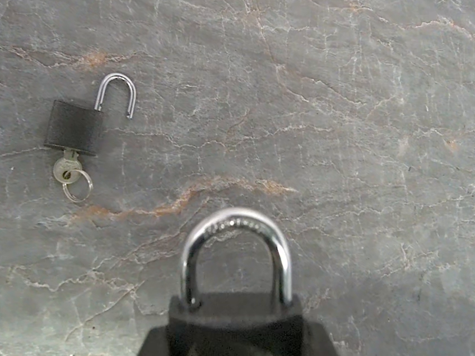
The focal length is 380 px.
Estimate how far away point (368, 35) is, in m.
0.399
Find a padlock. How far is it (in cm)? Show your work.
Position in the image: (233, 332)
Endpoints: (169, 321), (302, 321)
Size in the image = 302 - 169 = 133 px
Real size ~ 3.1 cm
Depth = focal length * real size / size in the image = 380 * 3.1 / 133 = 8.9 cm
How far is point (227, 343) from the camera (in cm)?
8.3
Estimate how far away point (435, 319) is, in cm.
35.9
